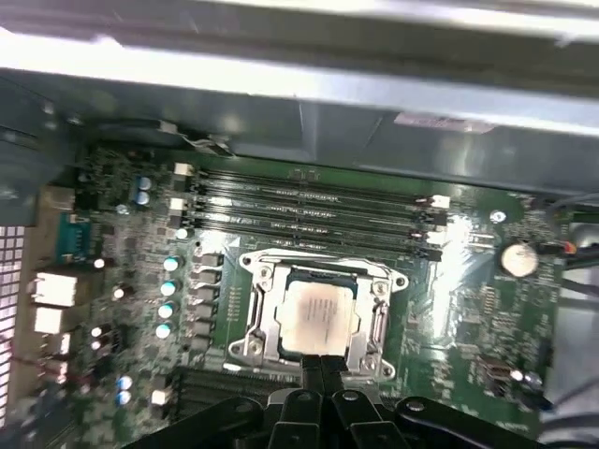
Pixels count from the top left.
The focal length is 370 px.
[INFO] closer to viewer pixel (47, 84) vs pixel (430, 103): pixel (430, 103)
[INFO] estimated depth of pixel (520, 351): 22.6 cm
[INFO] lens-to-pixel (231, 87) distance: 7.9 cm
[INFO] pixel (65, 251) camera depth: 23.0 cm
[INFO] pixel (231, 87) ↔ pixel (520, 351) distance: 23.5 cm
